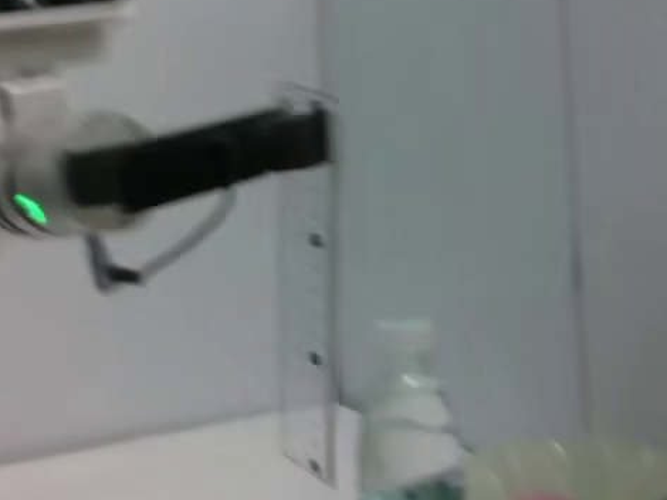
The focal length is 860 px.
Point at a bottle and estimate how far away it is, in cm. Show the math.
Position in the image: (413, 452)
Opposite edges: (364, 421), (451, 421)
Apparent span = 451 − 364 = 87 px
Real span ≈ 4.9 cm
Distance from the camera = focal length × real span ÷ apparent span = 860 × 4.9 ÷ 87 = 48.4 cm
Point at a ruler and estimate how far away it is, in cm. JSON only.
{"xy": [297, 424], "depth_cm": 94.6}
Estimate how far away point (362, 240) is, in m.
0.984
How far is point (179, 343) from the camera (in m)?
0.943
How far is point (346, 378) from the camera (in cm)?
102.8
